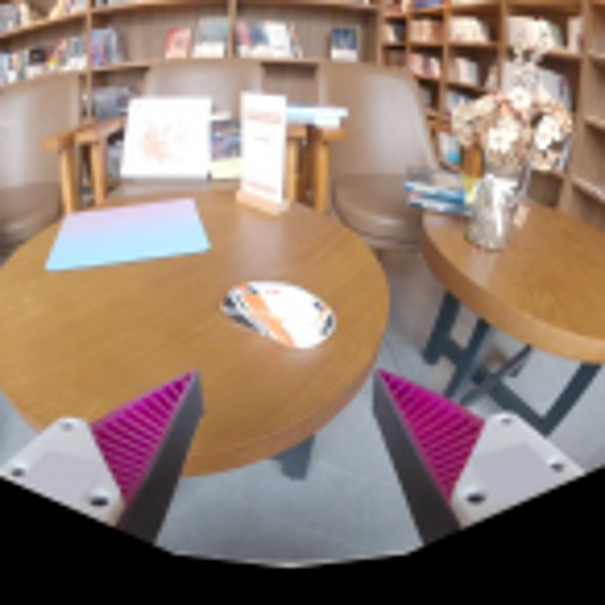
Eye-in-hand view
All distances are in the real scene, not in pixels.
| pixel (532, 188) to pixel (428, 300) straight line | 143.5 cm |
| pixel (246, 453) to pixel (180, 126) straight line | 106.4 cm |
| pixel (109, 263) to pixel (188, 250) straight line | 12.0 cm |
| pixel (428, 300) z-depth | 135.0 cm |
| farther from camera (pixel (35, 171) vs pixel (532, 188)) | pixel (532, 188) |
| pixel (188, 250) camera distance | 51.4 cm |
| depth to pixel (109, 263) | 46.7 cm |
